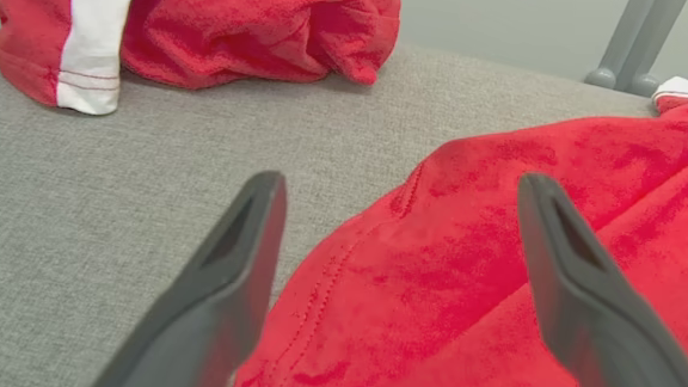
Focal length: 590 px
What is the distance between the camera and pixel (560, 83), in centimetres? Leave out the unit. 38
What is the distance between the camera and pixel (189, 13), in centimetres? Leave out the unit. 27
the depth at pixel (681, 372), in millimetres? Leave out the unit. 70
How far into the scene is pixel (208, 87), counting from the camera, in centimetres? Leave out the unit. 30
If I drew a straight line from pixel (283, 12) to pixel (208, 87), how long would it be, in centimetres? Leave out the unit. 6
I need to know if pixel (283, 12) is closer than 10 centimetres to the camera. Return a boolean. False
